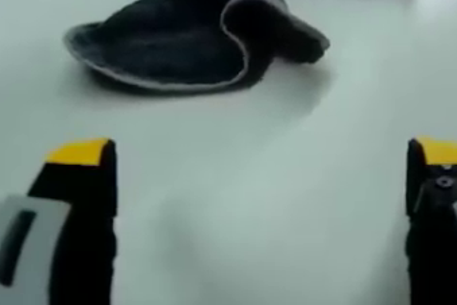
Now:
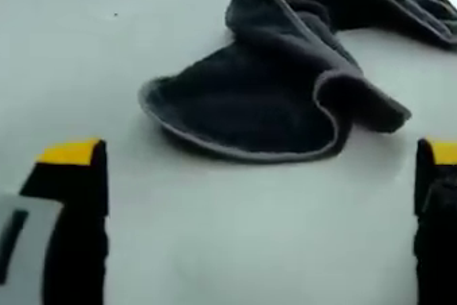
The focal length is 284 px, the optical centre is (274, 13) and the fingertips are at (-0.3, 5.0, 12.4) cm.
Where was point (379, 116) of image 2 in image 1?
[293, 43]
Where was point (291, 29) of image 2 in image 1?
out of view
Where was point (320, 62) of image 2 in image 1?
out of view
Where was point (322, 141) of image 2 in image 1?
[236, 69]
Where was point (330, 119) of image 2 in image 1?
[239, 45]
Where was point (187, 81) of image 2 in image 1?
[114, 25]
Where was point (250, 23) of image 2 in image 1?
out of view
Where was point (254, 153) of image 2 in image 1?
[171, 85]
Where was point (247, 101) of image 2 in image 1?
[168, 38]
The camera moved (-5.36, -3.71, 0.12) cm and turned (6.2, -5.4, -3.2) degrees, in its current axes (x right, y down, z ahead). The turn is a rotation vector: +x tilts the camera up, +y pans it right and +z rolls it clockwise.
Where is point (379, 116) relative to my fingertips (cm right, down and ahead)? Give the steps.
Same point in image 1: (293, 43)
Lens distortion: too large to triangulate
Estimated depth: about 21.6 cm
Right of the camera: about 8.9 cm
Down from the camera: about 8.7 cm
Offset = (right, down, depth) - fingertips = (8.9, 8.7, 21.6) - (-0.3, 5.0, 12.4) = (9.2, 3.7, 9.2) cm
Between the fingers? no
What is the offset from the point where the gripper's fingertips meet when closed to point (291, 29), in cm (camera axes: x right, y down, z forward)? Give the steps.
Same point in image 1: out of view, so can't triangulate
Estimated depth: about 30.5 cm
Right of the camera = (x - centre x) * depth / focal length = (291 - 274) * 30.5 / 284 = 1.8 cm
Down from the camera = (y - centre y) * depth / focal length = (29 - 13) * 30.5 / 284 = 1.7 cm
Offset = (right, down, depth) - fingertips = (1.8, 1.7, 30.5) - (-0.3, 5.0, 12.4) = (2.1, -3.3, 18.1) cm
Between the fingers? no
